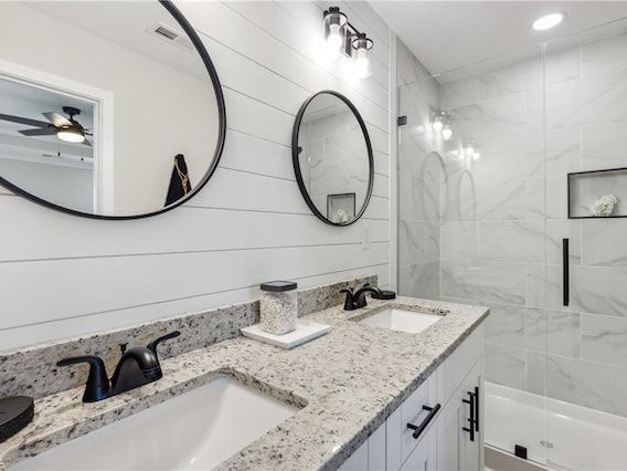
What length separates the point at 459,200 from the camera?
2471 millimetres

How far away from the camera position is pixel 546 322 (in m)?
2.16

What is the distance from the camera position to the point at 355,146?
1.70 m

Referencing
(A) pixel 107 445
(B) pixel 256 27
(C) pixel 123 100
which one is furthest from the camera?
(B) pixel 256 27

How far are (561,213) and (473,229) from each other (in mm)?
538

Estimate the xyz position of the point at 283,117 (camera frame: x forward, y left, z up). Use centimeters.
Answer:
(126, 12, 45)

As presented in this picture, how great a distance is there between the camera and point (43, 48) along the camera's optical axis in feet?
2.27

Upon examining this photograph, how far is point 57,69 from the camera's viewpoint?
2.32 feet

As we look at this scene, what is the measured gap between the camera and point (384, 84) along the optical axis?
1.95 meters

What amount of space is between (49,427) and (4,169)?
49 cm

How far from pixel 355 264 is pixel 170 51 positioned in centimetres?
119

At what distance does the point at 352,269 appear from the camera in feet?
5.43

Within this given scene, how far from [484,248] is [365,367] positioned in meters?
1.95

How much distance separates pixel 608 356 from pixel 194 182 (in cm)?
256

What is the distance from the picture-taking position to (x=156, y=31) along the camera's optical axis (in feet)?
2.88

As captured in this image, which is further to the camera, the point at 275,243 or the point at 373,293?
the point at 373,293

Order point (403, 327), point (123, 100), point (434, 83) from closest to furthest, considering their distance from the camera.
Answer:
point (123, 100), point (403, 327), point (434, 83)

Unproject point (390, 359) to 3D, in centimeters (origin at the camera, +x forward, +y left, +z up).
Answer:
(85, -20, -33)

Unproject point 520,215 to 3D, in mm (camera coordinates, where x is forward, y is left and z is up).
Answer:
(2240, -1436, 142)

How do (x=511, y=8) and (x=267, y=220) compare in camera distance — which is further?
(x=511, y=8)

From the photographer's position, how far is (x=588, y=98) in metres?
2.01

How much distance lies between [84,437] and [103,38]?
0.86 metres

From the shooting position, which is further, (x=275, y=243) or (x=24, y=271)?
(x=275, y=243)
